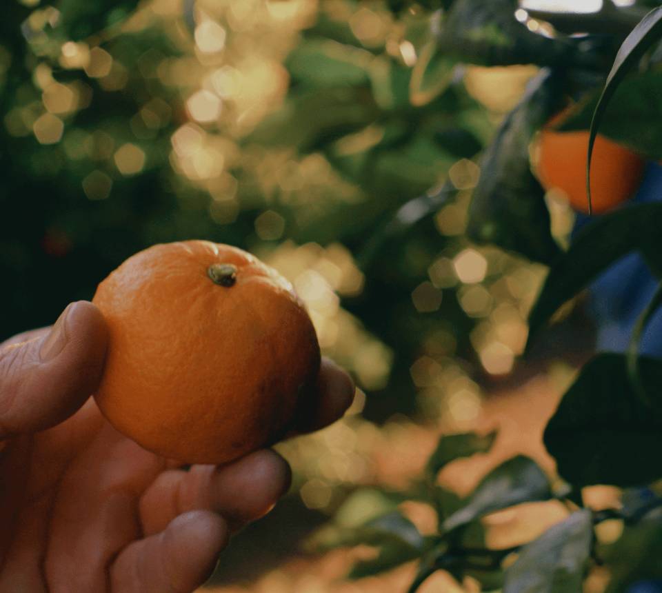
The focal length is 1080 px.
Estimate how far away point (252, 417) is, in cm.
27.1
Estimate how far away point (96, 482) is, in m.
0.33
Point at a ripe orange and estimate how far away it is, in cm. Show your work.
Location: (204, 352)
Edge pixels: (125, 261), (278, 437)
Span in the image = sqrt((278 - 125)**2 + (437 - 261)**2) = 233 px
Physical span ~ 5.8 cm
Distance = focal length * physical span / span in the image = 1080 * 5.8 / 233 = 26.9 cm
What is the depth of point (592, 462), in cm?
27.5
